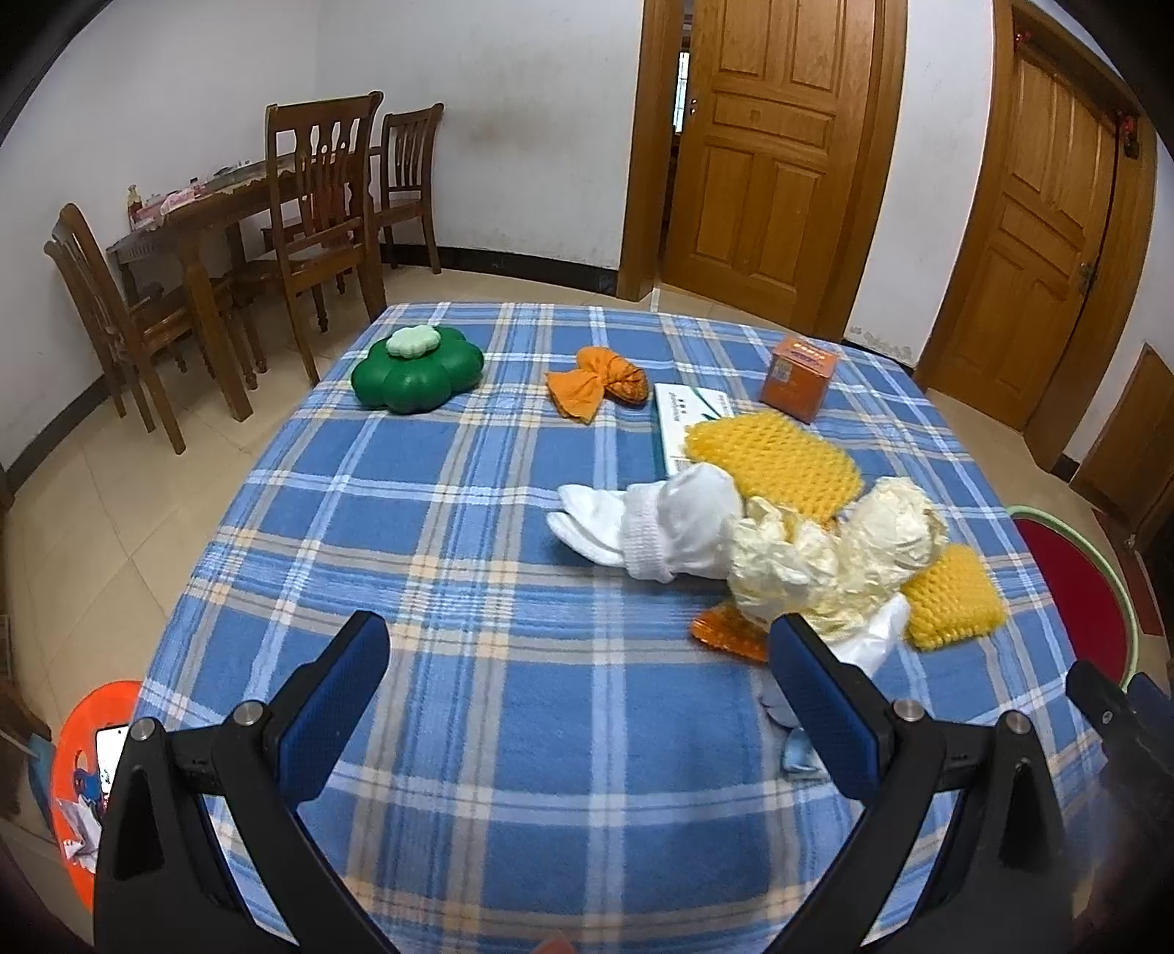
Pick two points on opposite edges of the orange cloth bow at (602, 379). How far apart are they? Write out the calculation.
Physical size ≈ 6.0 cm
Edge pixels: (552, 399), (636, 366)
Size in the image = √((636 - 552)² + (399 - 366)²) = 90 px
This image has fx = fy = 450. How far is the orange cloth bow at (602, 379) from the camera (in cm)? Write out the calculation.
Distance from the camera = focal length × physical size / size in the image = 450 × 6.0 / 90 = 30.0 cm
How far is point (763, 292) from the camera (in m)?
1.786
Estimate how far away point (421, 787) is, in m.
0.130
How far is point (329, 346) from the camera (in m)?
1.511
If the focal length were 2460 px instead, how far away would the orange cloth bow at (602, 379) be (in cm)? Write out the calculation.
Distance from the camera = focal length × physical size / size in the image = 2460 × 6.0 / 90 = 164.0 cm
